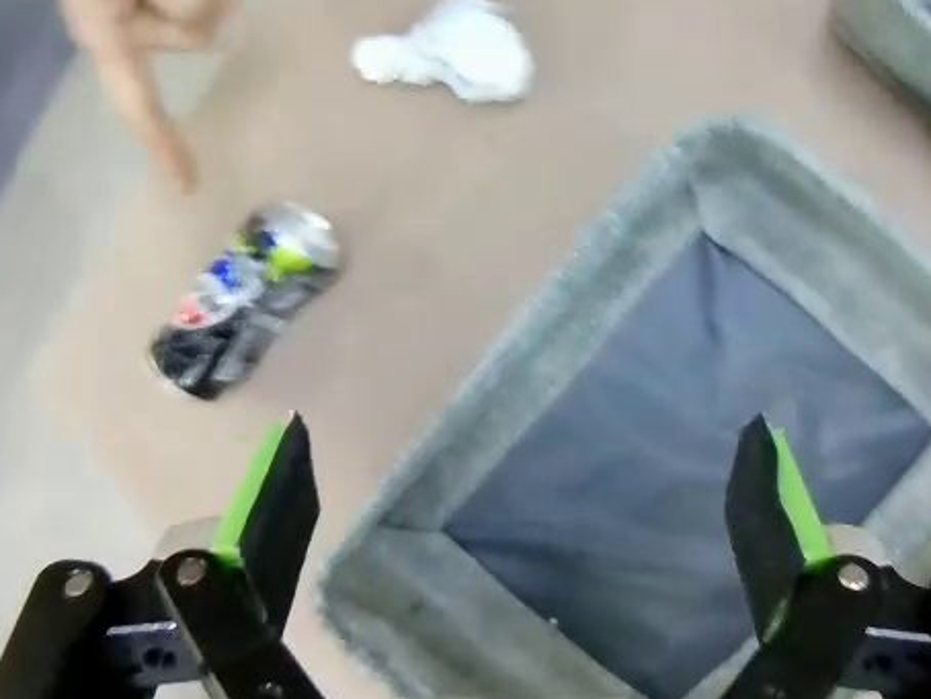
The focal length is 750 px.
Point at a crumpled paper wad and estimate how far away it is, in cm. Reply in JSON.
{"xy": [446, 46], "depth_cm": 35.8}
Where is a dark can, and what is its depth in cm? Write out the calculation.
Location: (249, 298)
Edge pixels: (171, 381), (321, 215)
Size in the image = sqrt((321 - 171)^2 + (381 - 215)^2) = 224 px
Real size ≈ 12.0 cm
Depth = focal length * real size / size in the image = 750 * 12.0 / 224 = 40.2 cm
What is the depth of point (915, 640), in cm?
8.3
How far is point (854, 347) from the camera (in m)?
0.329
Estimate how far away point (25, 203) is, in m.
1.617
